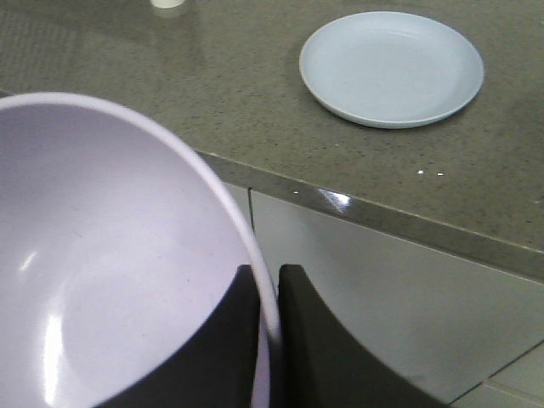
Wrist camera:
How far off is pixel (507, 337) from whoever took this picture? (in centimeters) approximately 53.9 centimeters
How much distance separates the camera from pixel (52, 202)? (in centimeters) approximately 14.4 centimeters
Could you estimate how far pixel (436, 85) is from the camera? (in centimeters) approximately 53.4 centimeters
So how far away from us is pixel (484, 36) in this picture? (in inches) approximately 23.9 inches
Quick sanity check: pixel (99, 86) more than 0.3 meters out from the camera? yes
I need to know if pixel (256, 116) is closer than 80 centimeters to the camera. yes
